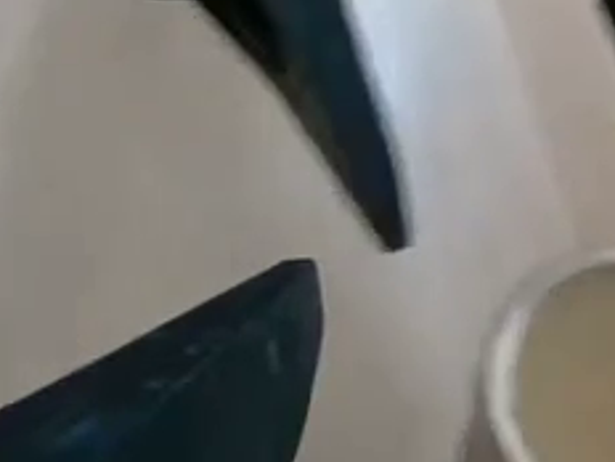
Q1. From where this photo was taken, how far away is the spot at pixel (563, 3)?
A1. 38.3cm

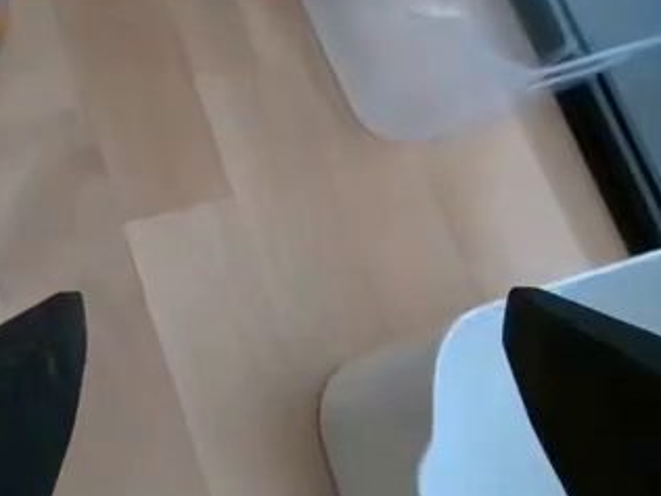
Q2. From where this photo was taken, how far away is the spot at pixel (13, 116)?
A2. 22.9cm

